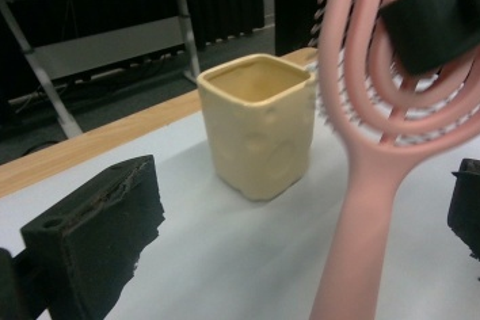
Verify: width of the beige cup located at (255, 90) > 60 millimetres?
Answer: Yes
Who's closer to the camera, the beige cup located at (255, 90) or the pink brush located at (435, 124)?
Answer: The pink brush
